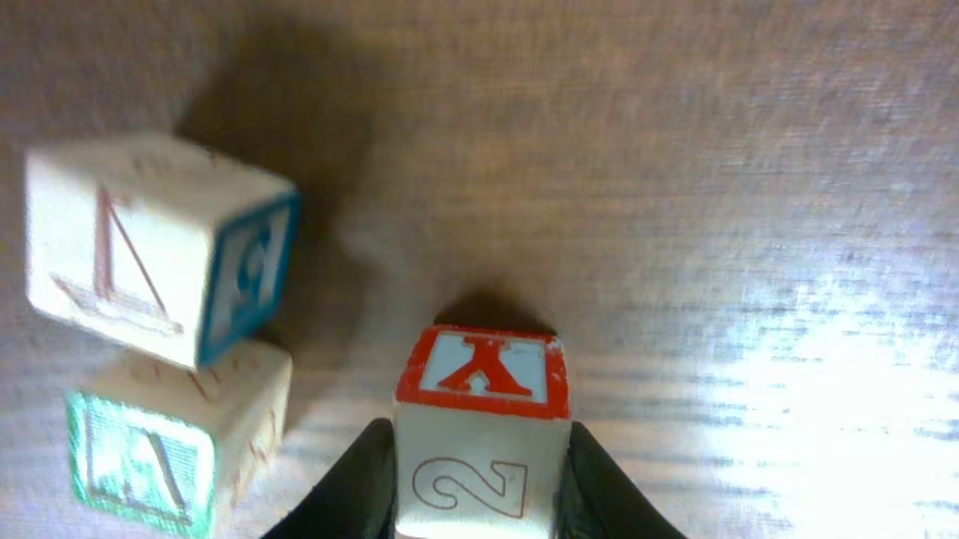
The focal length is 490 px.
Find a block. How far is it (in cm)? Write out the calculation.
Position in the image: (481, 390)
Endpoints: (395, 431), (568, 433)
Size in the image = √((568 − 395)² + (433 − 431)²) = 173 px
Real size ≈ 2.9 cm
Depth = focal length × real size ÷ size in the image = 490 × 2.9 ÷ 173 = 8.2 cm
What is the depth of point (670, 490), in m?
0.117
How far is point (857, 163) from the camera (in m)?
0.088
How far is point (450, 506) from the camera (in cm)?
8.7
